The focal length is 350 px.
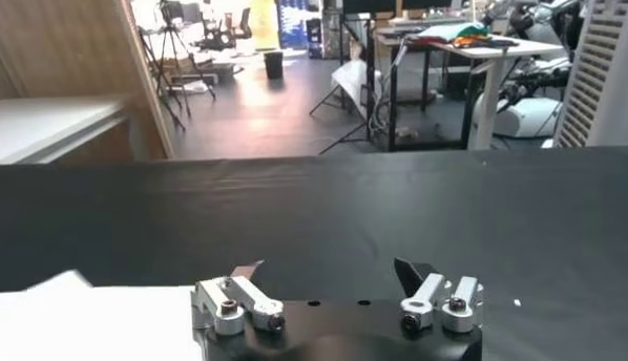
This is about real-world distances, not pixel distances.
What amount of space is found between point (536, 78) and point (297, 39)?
17.081 feet

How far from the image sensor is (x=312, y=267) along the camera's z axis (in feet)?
1.198

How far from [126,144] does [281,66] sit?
4.221m

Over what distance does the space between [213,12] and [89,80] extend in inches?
190.26

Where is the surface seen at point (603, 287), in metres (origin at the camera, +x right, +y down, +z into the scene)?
(0.262, 0.097, 0.310)

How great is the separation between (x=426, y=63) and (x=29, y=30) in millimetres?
2729

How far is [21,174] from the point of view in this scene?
63.9 cm

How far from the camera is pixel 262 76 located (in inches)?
208.58

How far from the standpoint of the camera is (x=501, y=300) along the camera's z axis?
0.306 m

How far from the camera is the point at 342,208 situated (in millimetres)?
458

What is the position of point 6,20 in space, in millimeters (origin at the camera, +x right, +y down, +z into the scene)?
(-1104, -575, 1258)

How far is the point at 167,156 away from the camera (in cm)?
115.9

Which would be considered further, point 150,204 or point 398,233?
point 150,204

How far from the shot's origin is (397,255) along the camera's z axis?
36.9 centimetres

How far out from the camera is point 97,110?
1.037m

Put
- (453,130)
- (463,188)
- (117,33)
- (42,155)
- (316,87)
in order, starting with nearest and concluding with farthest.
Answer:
1. (463,188)
2. (42,155)
3. (117,33)
4. (453,130)
5. (316,87)

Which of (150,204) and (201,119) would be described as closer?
(150,204)

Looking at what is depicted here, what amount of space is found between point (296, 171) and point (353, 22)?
336.0 centimetres

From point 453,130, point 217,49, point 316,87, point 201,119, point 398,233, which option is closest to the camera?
point 398,233

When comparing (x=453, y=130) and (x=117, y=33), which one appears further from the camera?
(x=453, y=130)

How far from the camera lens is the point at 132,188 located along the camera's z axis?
1.819 feet

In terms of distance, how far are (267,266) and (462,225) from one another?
231 millimetres

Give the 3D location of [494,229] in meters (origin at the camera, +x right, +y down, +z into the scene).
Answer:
(0.207, 0.056, 0.395)
